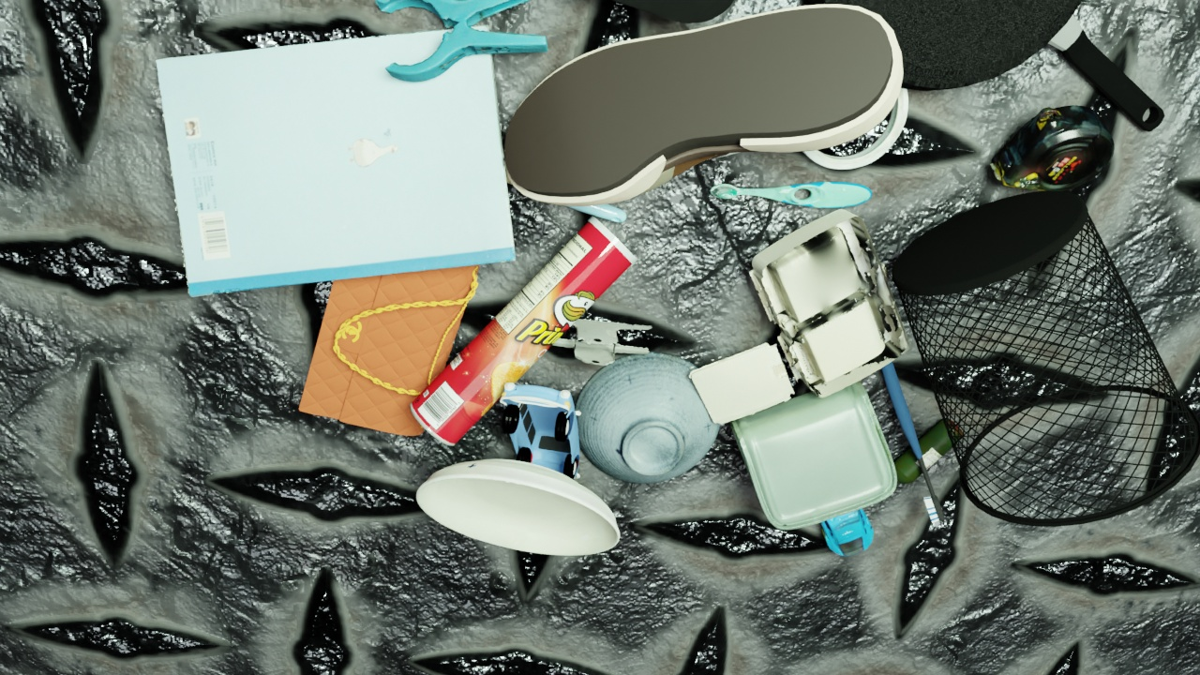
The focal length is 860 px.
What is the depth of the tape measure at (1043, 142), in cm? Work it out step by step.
Edge pixels: (995, 152), (1112, 152)
True size across the view ≈ 9.2 cm
Apparent size = 1112 - 995 = 117 px
Depth = focal length · true size / apparent size = 860 · 9.2 / 117 = 67.6 cm
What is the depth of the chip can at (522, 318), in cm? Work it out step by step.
Edge pixels: (615, 237), (426, 430)
True size across the view ≈ 22.1 cm
Apparent size = √((615 - 426)² + (430 - 237)²) = 270 px
Depth = focal length · true size / apparent size = 860 · 22.1 / 270 = 70.4 cm
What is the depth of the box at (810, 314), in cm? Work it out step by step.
Edge pixels: (690, 374), (886, 276)
True size across the view ≈ 18.7 cm
Apparent size = √((886 - 690)² + (374 - 276)²) = 219 px
Depth = focal length · true size / apparent size = 860 · 18.7 / 219 = 73.4 cm
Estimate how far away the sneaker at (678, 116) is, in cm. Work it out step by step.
Edge pixels: (505, 153), (902, 50)
True size across the view ≈ 30.7 cm
Apparent size = √((902 - 505)² + (153 - 50)²) = 410 px
Depth = focal length · true size / apparent size = 860 · 30.7 / 410 = 64.4 cm
